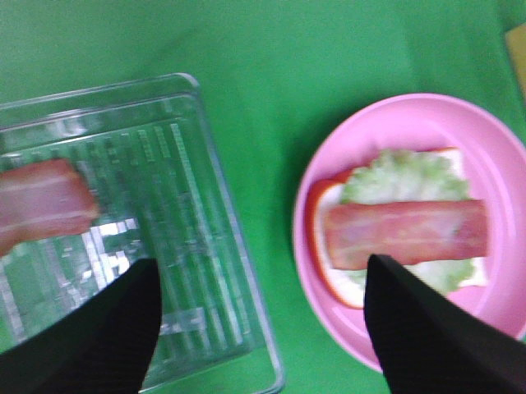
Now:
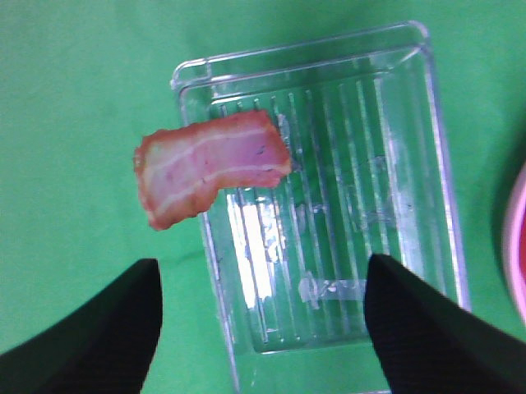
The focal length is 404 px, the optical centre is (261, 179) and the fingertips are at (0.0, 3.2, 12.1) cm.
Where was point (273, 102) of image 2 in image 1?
[73, 150]
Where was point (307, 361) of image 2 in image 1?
out of view
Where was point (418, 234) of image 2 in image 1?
[231, 259]
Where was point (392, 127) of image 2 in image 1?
[193, 166]
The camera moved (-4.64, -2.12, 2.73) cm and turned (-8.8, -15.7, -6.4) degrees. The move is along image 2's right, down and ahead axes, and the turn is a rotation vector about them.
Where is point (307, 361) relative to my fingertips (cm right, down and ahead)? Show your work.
Same point in image 1: out of view, so can't triangulate
Depth ~ 27.1 cm
Right of the camera = (x - centre x) * depth / focal length = (307 - 261) * 27.1 / 404 = 3.1 cm
Down from the camera = (y - centre y) * depth / focal length = (361 - 179) * 27.1 / 404 = 12.2 cm
From the fingertips = (right, down, depth) - fingertips = (3.1, 12.2, 27.1) - (0.0, 3.2, 12.1) = (3.1, 9.0, 15.0) cm
Between the fingers? no
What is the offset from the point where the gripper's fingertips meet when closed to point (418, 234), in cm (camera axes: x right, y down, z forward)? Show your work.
Same point in image 1: (231, 259)
Lens distortion: small
With the camera's turn undone = (231, 259) rotated by (8.8, 15.7, 6.4) degrees = (337, 199)
Disparity in x = 337 - 418 = -81 px
Pixels from centre = 337 - 261 = 76 px
Depth = (focal length * move right - pixels from centre * move ahead) / disparity = (404 * (-4.64) - 76 * 2.73) / (-81) = (-1874.56 - 207.48) / (-81) = -2082.04 / (-81) = 25.7 cm
Right of the camera = (x - centre x) * depth / focal length = (418 - 261) * 25.7 / 404 = 10.0 cm
Down from the camera = (y - centre y) * depth / focal length = (234 - 179) * 25.7 / 404 = 3.5 cm
From the fingertips = (right, down, depth) - fingertips = (10.0, 3.5, 25.7) - (0.0, 3.2, 12.1) = (10.0, 0.3, 13.6) cm
Between the fingers? no
